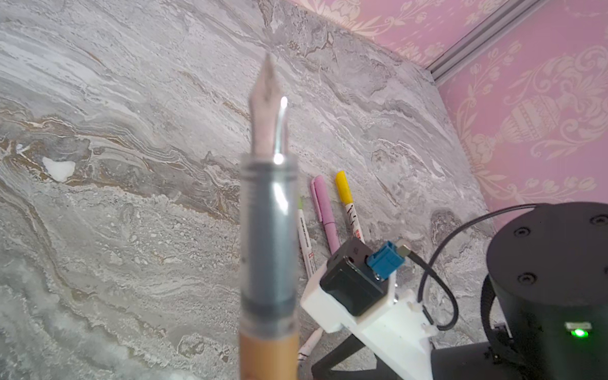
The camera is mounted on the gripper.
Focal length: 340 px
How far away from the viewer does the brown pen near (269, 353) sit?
60 mm
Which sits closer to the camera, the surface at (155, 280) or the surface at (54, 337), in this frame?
The surface at (54, 337)
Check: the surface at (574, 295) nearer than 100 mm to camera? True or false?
False
